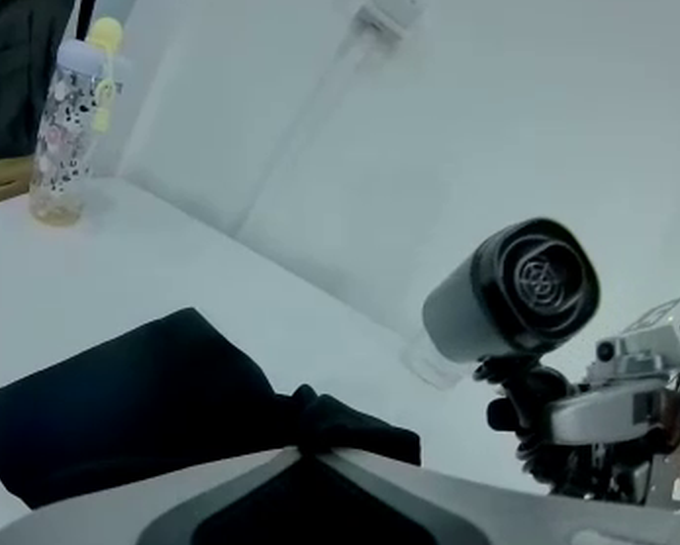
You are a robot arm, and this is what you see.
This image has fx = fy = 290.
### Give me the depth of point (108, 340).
20.9 cm

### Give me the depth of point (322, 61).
46.4 cm

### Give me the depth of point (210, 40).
40.6 cm

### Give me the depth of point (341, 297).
68.3 cm

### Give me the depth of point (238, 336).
34.2 cm

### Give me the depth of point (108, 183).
42.4 cm

